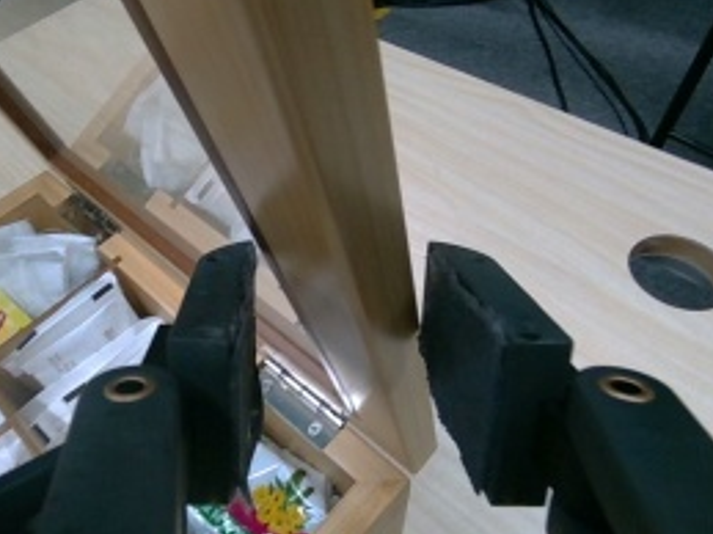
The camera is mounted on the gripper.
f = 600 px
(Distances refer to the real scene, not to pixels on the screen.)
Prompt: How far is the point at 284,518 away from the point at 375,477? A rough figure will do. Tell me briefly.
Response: ~3 cm

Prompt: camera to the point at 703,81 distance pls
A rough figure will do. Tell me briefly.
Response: 145 cm or so.

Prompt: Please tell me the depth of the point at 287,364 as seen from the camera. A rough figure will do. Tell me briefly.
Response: Depth: 22 cm.

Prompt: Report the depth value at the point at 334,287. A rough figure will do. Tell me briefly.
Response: 9 cm from the camera.

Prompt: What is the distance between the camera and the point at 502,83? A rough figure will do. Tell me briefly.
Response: Approximately 148 cm.

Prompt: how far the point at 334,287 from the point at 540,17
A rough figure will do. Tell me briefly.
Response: Best guess: 177 cm.

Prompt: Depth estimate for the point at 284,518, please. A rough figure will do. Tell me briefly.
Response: I'd estimate 20 cm.

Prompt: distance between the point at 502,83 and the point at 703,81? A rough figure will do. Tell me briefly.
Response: Looks like 44 cm.

